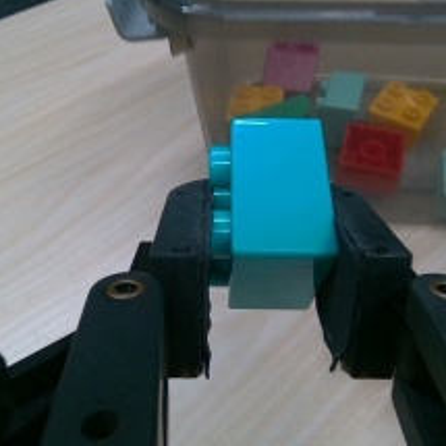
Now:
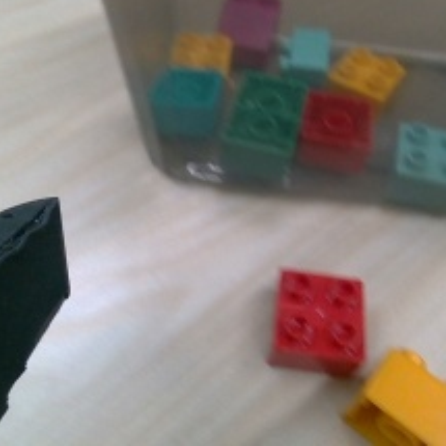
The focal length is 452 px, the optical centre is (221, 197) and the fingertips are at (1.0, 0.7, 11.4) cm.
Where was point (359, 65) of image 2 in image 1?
[396, 98]
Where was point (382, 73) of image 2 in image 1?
[417, 104]
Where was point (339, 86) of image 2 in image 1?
[379, 118]
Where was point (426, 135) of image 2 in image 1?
out of view
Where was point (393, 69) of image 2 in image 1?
[426, 100]
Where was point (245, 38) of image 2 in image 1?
[290, 83]
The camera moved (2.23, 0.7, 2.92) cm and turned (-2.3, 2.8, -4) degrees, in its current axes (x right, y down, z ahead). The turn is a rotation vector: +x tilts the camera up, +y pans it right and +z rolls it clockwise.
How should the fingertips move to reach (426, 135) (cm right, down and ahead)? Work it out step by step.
Same point in image 1: out of view, so can't triangulate
Depth ≈ 16.7 cm
Right of the camera = (x − centre x) × depth ÷ focal length = (426 − 221) × 16.7 ÷ 452 = 7.6 cm
Down from the camera = (y − centre y) × depth ÷ focal length = (135 − 197) × 16.7 ÷ 452 = -2.3 cm
From the fingertips = (right, down, depth) − fingertips = (7.6, -2.3, 16.7) − (1.0, 0.7, 11.4) = (6.6, -3.0, 5.3) cm
Between the fingers? no
